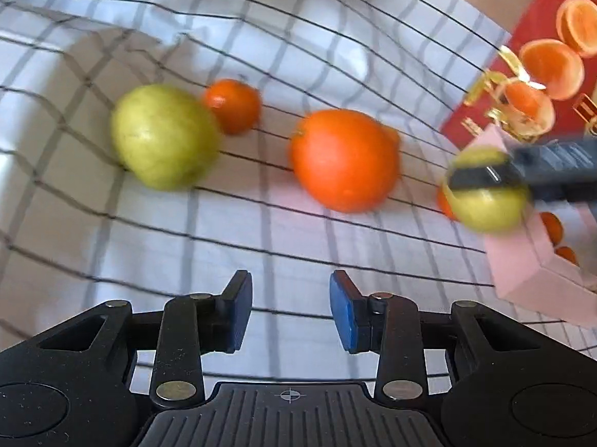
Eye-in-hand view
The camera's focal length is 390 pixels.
farthest of the checked cloth and the pink box - The pink box
range to the small mandarin - 0.27 meters
spatial distance the checked cloth at (31, 63) to the large orange at (344, 159) - 0.21 meters
measured depth of the large orange - 0.24 meters
the large orange physical width - 0.08 meters
